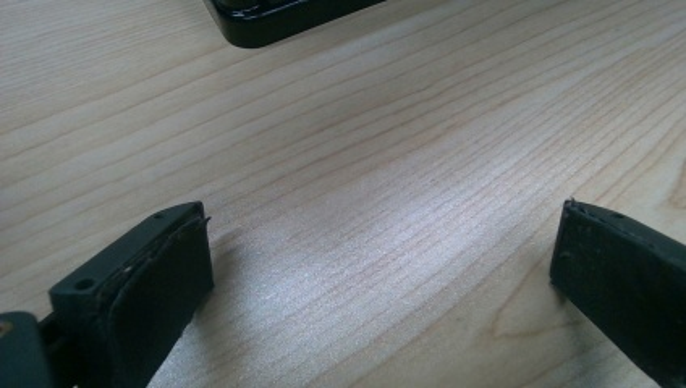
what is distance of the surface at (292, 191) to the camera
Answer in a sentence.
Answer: The camera is 11 cm from the surface at (292, 191).
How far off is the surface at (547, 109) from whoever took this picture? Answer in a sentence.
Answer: The camera is 12 cm from the surface at (547, 109).
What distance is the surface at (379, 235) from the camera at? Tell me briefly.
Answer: Approximately 10 cm.
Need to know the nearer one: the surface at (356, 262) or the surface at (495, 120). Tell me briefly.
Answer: Should be the surface at (356, 262).
